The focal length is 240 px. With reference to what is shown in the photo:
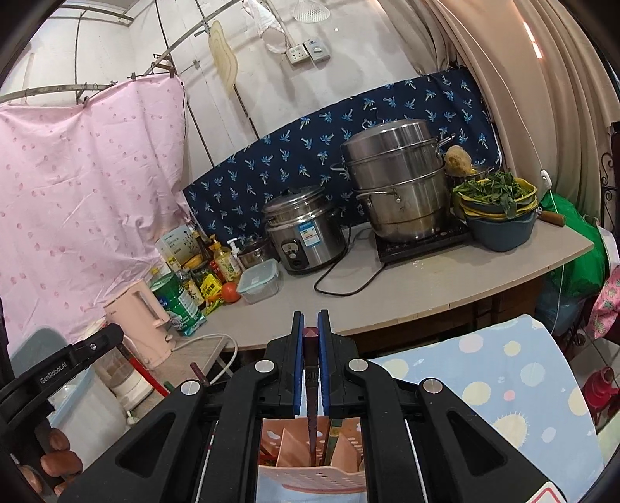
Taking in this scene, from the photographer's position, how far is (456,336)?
1.995 feet

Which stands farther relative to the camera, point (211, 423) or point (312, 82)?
point (312, 82)

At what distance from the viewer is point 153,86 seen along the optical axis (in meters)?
0.747

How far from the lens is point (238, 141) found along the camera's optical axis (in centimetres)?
103.1

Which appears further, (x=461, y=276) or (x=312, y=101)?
(x=312, y=101)

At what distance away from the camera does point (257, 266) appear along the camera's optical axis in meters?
0.894

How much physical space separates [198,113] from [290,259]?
0.945m

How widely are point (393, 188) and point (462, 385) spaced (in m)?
0.464

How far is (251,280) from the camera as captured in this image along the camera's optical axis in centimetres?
78.8

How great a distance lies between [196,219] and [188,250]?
0.190 metres

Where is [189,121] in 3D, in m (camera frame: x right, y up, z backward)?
(-0.652, 0.743, -1.005)

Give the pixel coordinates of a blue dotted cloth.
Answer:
[504,383]

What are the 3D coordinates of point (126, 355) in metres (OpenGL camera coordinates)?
(-0.155, -0.080, -0.146)

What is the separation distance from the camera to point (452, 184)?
65.9cm

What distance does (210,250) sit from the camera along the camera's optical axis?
40.81 inches

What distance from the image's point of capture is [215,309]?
85.5cm

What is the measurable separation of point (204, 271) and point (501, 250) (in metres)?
1.039

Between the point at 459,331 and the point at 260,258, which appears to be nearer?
the point at 459,331
